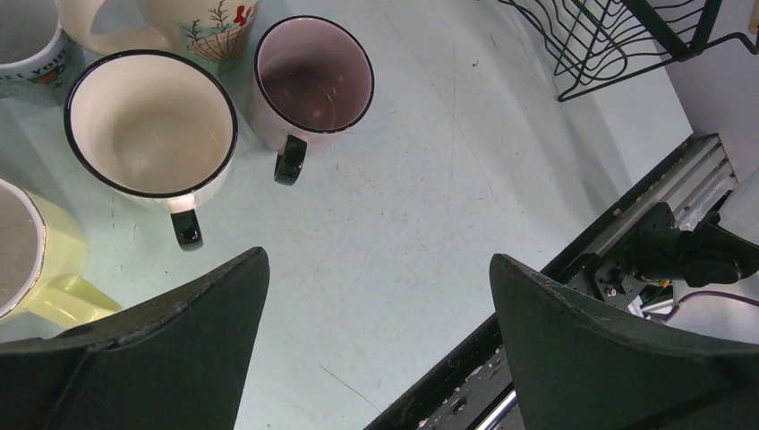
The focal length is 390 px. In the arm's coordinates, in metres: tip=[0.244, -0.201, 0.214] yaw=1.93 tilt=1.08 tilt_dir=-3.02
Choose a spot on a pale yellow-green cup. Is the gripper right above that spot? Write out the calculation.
Pale yellow-green cup: at (43, 245)
Where the gripper would land: (285, 270)
Error right in the picture ≈ -0.133 m
Error up in the picture ≈ 0.009 m
Picture right, in the arm's axes = (cos(yaw), sin(yaw)) = (cos(1.93), sin(1.93)) = (-0.352, 0.936)
Picture up, in the arm's axes = (-sin(yaw), cos(yaw)) = (-0.936, -0.352)
Move = error right × picture right + error up × picture up = -0.133 × (-0.352, 0.936) + 0.009 × (-0.936, -0.352) = (0.038, -0.128) m
Target = tip + move = (0.244, -0.201) + (0.038, -0.128) = (0.282, -0.329) m
Distance to move = √(0.038² + (-0.128)²) = 0.134 m
Lined up (within 0.02 m)? 0.134 ≥ 0.02, so no
